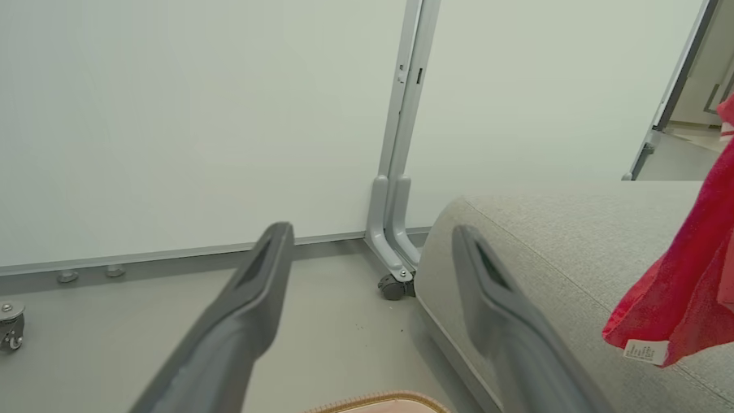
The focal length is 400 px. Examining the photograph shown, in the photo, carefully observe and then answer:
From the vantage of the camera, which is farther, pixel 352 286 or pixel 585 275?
pixel 352 286

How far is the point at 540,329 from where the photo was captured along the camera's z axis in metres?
0.075

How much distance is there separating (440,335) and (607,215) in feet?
1.117

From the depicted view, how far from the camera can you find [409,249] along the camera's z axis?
999mm

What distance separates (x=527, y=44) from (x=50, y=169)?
1.054m

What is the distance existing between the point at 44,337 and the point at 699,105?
5049mm

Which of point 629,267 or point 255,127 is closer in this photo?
point 629,267

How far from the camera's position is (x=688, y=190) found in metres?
0.796

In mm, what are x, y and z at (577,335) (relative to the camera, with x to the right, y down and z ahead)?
(246, 151, 461)

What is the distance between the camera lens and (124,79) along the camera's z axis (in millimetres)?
669

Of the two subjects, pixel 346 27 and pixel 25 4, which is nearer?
pixel 25 4

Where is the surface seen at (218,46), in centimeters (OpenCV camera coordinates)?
(-26.7, -28.7, 71.0)

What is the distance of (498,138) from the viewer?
108.3 cm

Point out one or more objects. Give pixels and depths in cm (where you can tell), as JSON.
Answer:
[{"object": "small white tag", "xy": [644, 352]}, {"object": "grey cushion", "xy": [571, 260], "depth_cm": 52.1}]

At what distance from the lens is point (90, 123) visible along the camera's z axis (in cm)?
67.5

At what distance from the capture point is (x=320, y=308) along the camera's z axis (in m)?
0.864

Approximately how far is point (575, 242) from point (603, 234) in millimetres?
54

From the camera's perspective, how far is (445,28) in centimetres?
88.2
